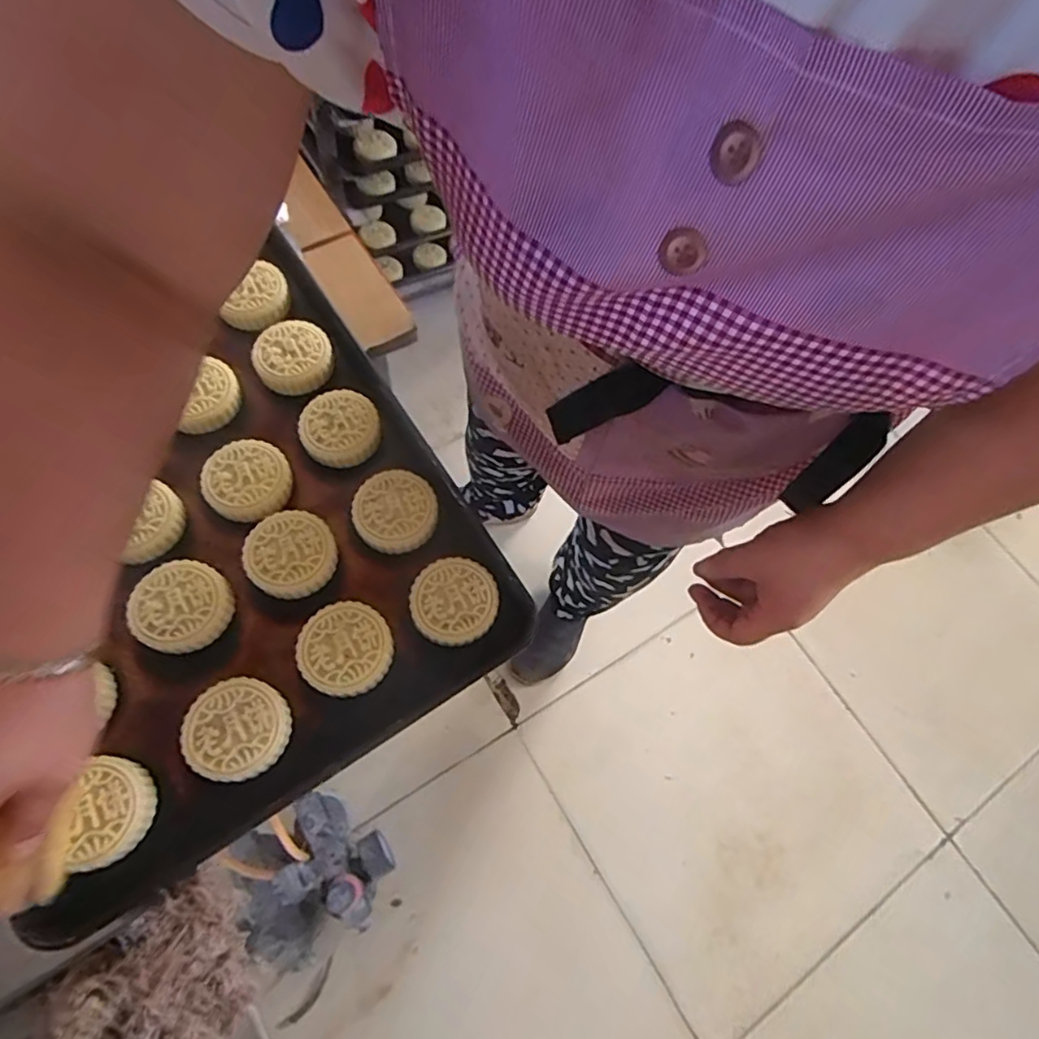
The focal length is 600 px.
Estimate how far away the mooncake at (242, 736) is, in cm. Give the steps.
Edge pixels: (180, 729), (292, 729)
Real size ≈ 8.3 cm
Size in the image = 292 − 180 = 112 px
Distance = focal length × real size ÷ size in the image = 600 × 8.3 ÷ 112 = 44.5 cm
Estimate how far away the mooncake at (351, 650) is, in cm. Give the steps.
Edge pixels: (294, 648), (394, 648)
Real size ≈ 7.9 cm
Size in the image = 394 − 294 = 100 px
Distance = focal length × real size ÷ size in the image = 600 × 7.9 ÷ 100 = 47.4 cm
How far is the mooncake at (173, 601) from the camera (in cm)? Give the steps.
Edge pixels: (125, 607), (235, 607)
Real size ≈ 8.7 cm
Size in the image = 235 − 125 = 110 px
Distance = focal length × real size ÷ size in the image = 600 × 8.7 ÷ 110 = 47.5 cm
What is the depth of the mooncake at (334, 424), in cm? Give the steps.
Edge pixels: (297, 429), (381, 429)
Real size ≈ 7.7 cm
Size in the image = 381 − 297 = 84 px
Distance = focal length × real size ÷ size in the image = 600 × 7.7 ÷ 84 = 55.0 cm
